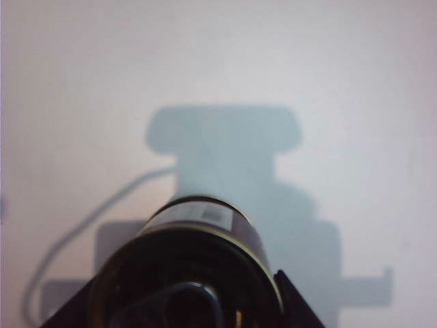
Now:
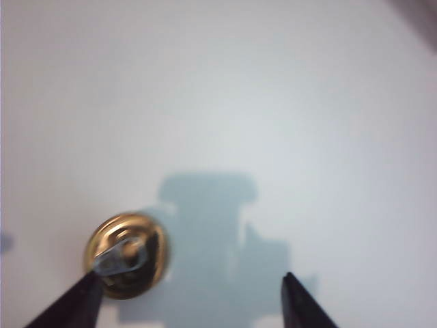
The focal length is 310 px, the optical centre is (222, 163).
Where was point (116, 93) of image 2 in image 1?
out of view
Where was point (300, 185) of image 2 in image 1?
out of view
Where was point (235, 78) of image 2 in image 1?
out of view
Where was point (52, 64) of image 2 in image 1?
out of view
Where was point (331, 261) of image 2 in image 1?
out of view
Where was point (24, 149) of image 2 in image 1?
[17, 77]
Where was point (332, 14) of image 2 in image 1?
out of view
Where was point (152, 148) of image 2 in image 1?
[213, 90]
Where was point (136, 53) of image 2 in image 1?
out of view
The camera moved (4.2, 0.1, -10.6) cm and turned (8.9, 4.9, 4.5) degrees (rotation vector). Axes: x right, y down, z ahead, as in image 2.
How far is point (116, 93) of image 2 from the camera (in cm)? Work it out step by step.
Same point in image 1: out of view, so can't triangulate
Depth ~ 29.3 cm
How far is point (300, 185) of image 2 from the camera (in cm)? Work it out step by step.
Same point in image 1: out of view, so can't triangulate
Depth ~ 29.7 cm
